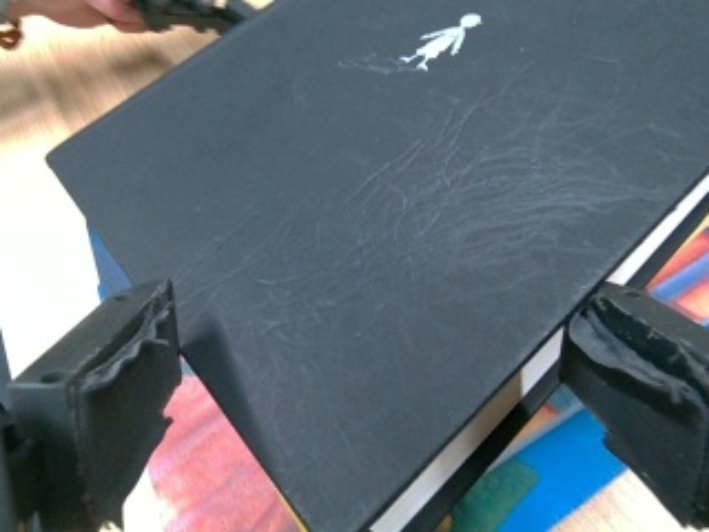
Quick one: depth of the spot at (357,213)? Give it in centimetres. Answer in a sentence.
=> The depth is 10.4 centimetres.
distance camera the spot at (162,486)
Give it in centimetres. Tell me briefly.
=> Close to 13.4 centimetres.
For this image, determine the depth of the spot at (275,238). Give it in centimetres. Answer in a sentence.
=> The depth is 10.4 centimetres.
Estimate the camera's range to the spot at (176,282). Give it in centimetres. Answer in a sentence.
=> The camera is 10.1 centimetres from the spot at (176,282).
What's the depth of the spot at (262,435) in this frame? Give it in centimetres. Tell me briefly.
=> Approximately 8.1 centimetres.
How far into the scene is the spot at (300,125), counting from the camera? Give it in centimetres. Tell me briefly.
=> Looks like 13.2 centimetres.
So how far away from us is the spot at (89,67) in this picture? Give it in centimetres. Answer in a sentence.
=> The camera is 34.8 centimetres from the spot at (89,67).
How distant is the spot at (89,67) from the spot at (162,486)? Give it in centimetres. Answer in a sentence.
=> I'd say 33.3 centimetres.
